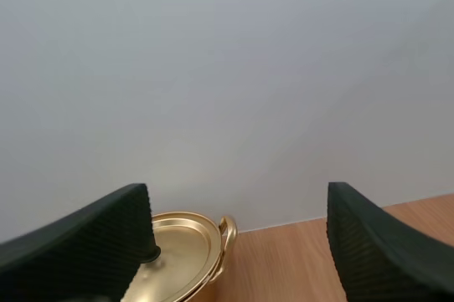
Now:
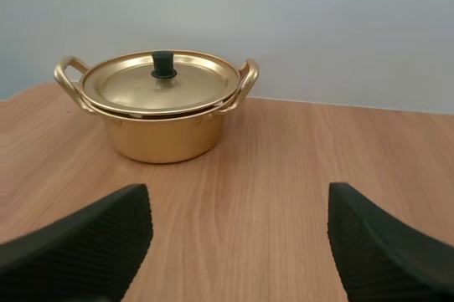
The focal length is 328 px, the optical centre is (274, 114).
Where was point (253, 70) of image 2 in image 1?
[231, 228]
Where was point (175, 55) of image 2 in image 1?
[156, 220]
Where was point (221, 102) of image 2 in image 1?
[208, 276]
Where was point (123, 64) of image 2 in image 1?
hidden
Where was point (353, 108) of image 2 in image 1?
hidden
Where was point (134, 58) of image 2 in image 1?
hidden
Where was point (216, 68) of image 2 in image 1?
[197, 226]
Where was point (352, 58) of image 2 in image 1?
[320, 173]
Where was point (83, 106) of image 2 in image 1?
out of view
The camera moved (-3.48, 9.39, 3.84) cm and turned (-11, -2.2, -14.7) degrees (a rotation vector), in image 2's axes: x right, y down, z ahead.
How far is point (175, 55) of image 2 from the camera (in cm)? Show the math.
In image 1: (156, 220)
Lens distortion: small
Without the rotation = (156, 220) rotated by (11, 2.2, 14.7) degrees = (160, 124)
Parallax in y = 124 - 55 = 69 px
Pixels from centre = 124 - 114 = 10 px
Depth = (focal length * move down - pixels from centre * move ahead) / parallax = (328 * 9.39 - 10 * 3.84) / 69 = (3079.92 - 38.4) / 69 = 3041.52 / 69 = 44.1 cm
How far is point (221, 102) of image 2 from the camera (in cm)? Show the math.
In image 1: (208, 276)
Lens distortion: small
Without the rotation = (208, 276) rotated by (11, 2.2, 14.7) degrees = (196, 185)
Parallax in y = 185 - 102 = 83 px
Pixels from centre = 185 - 114 = 71 px
Depth = (focal length * move down - pixels from centre * move ahead) / parallax = (328 * 9.39 - 71 * 3.84) / 83 = (3079.92 - 272.64) / 83 = 2807.28 / 83 = 33.8 cm
